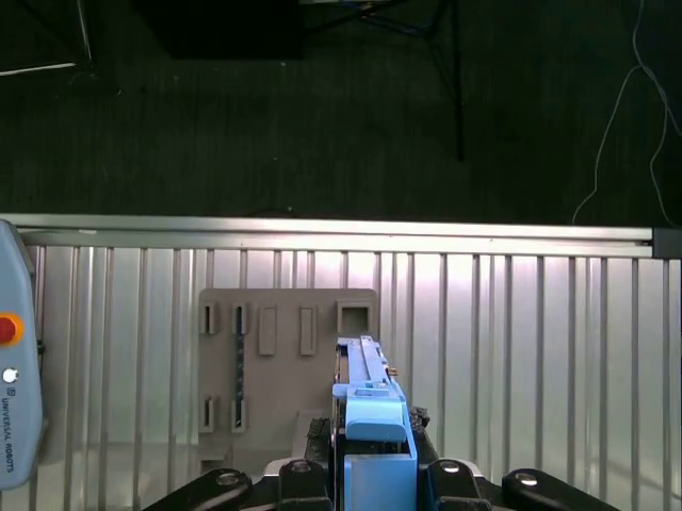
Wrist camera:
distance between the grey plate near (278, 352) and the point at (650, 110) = 152.4 centimetres.
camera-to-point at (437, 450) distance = 49.8 centimetres.
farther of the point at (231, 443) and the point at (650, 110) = The point at (650, 110).
